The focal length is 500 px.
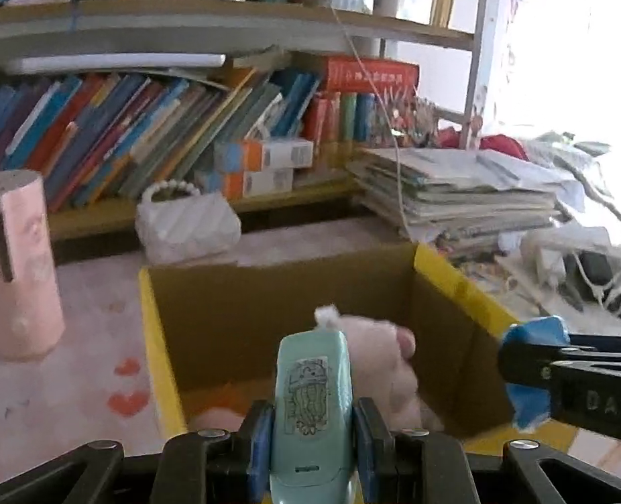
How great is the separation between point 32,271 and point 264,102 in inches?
18.96

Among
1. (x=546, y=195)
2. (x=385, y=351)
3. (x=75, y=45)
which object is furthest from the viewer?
(x=546, y=195)

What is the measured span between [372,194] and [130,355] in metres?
0.46

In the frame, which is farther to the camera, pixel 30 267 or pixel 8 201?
pixel 30 267

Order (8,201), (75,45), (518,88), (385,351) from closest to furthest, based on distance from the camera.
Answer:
1. (385,351)
2. (8,201)
3. (75,45)
4. (518,88)

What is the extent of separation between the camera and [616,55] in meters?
1.62

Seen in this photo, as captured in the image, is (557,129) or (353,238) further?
(557,129)

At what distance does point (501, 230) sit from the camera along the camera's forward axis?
0.72m

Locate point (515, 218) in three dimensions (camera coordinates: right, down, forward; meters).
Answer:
(0.311, -0.054, 0.720)

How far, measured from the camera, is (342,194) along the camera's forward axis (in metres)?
0.83

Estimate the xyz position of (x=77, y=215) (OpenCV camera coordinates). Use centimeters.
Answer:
(-32.8, -5.6, 65.3)

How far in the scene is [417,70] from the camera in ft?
3.05

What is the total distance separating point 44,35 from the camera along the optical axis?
598 mm

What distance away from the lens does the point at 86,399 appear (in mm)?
384

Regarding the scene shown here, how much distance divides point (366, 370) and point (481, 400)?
129mm

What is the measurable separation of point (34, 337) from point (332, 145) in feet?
2.01

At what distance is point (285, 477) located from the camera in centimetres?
11.3

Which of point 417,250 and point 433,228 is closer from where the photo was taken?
point 417,250

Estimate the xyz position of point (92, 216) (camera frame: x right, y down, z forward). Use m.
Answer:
(-0.303, -0.054, 0.654)

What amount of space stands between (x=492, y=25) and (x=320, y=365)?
0.89 meters

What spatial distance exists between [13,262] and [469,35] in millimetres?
821

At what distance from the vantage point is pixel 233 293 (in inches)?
14.78

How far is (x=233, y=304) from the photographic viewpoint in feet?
1.24
